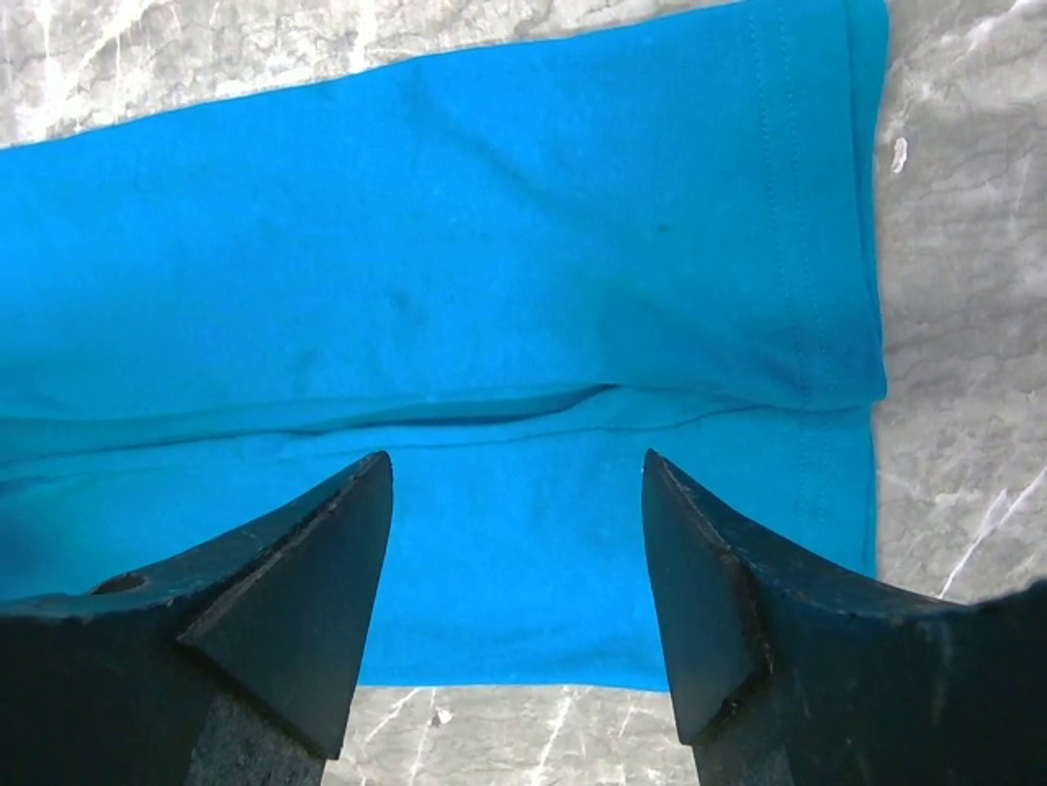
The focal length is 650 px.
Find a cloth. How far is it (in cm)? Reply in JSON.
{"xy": [511, 266], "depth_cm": 20.1}
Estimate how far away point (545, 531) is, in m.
0.230
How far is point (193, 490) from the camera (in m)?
0.251
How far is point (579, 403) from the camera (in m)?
0.211
